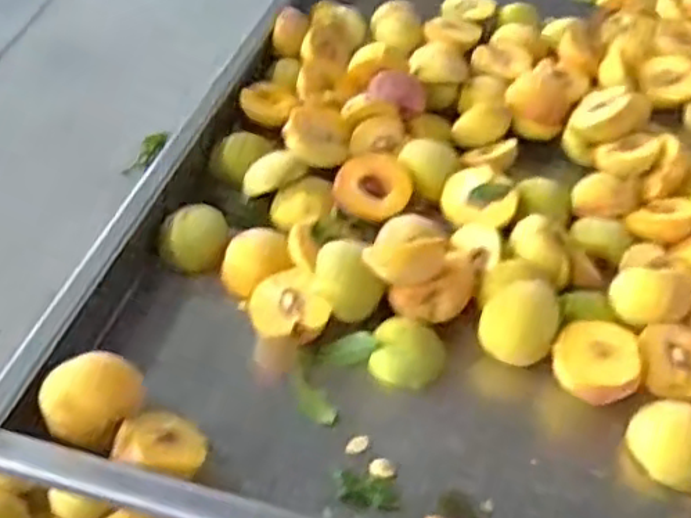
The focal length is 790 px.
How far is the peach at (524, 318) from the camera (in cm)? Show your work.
Edge pixels: (519, 280), (519, 367)
Actual size ≈ 6.8 cm
Size in the image = 367 - 280 = 87 px
Distance = focal length · actual size / size in the image = 790 · 6.8 / 87 = 61.7 cm
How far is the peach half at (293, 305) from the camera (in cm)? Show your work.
Edge pixels: (244, 307), (331, 307)
Actual size ≈ 7.0 cm
Size in the image = 331 - 244 = 87 px
Distance = focal length · actual size / size in the image = 790 · 7.0 / 87 = 63.6 cm
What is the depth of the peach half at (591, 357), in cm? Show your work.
Edge pixels: (551, 362), (642, 362)
Actual size ≈ 6.9 cm
Size in the image = 642 - 551 = 91 px
Distance = focal length · actual size / size in the image = 790 · 6.9 / 91 = 59.9 cm
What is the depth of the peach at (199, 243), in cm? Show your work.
Edge pixels: (159, 238), (230, 238)
Actual size ≈ 6.3 cm
Size in the image = 230 - 159 = 71 px
Distance = focal length · actual size / size in the image = 790 · 6.3 / 71 = 70.1 cm
